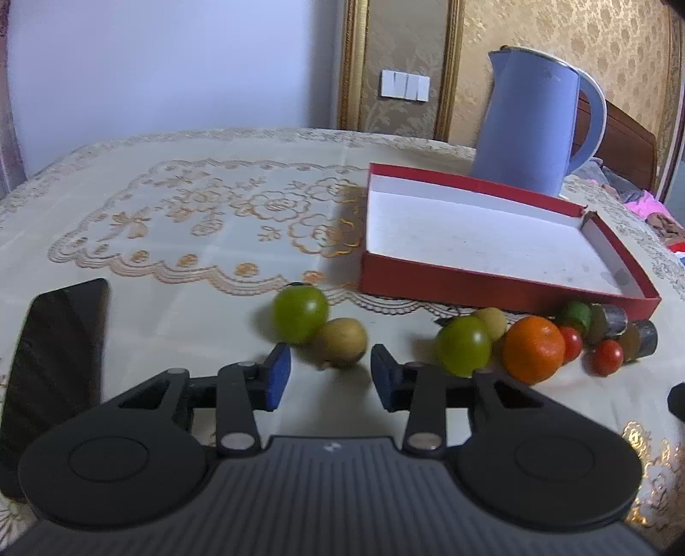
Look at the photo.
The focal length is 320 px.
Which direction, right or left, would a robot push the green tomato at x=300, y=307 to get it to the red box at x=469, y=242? right
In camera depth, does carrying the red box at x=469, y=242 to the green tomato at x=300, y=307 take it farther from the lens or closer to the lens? closer
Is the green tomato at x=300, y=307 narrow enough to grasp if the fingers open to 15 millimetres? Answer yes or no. no
